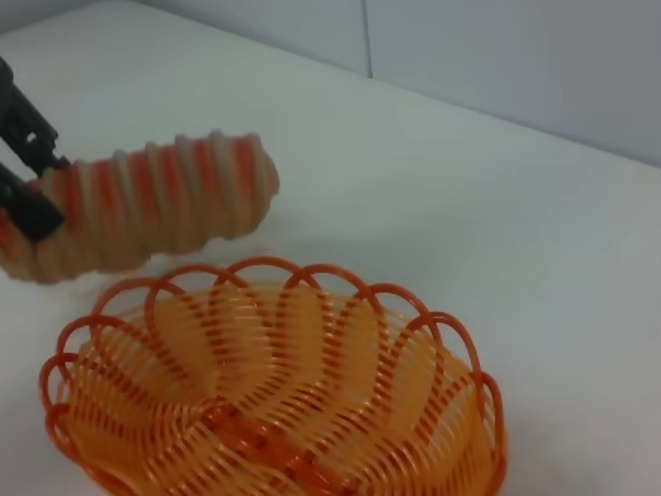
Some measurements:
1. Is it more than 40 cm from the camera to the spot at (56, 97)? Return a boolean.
True
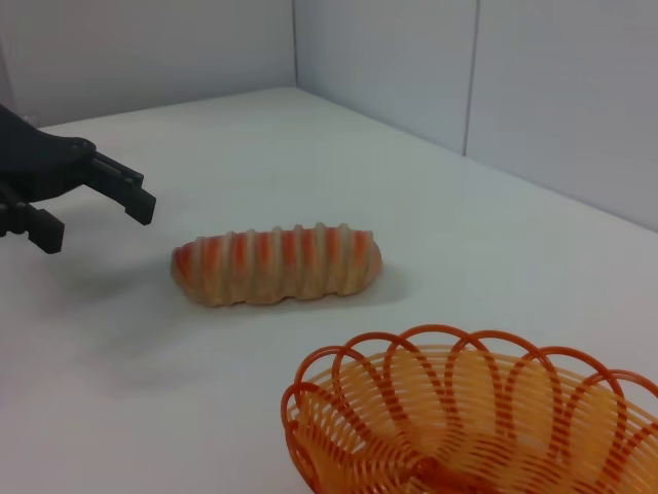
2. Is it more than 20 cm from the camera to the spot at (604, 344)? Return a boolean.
True
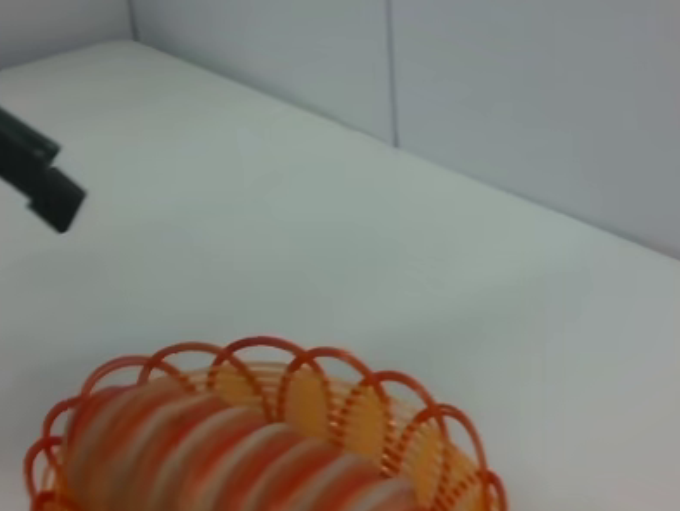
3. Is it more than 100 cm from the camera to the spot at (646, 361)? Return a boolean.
False
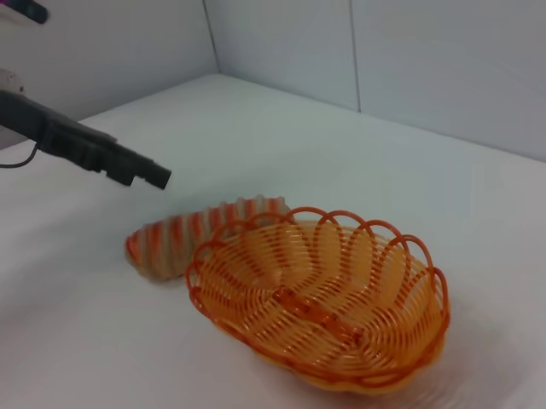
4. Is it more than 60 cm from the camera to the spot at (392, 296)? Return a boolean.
False
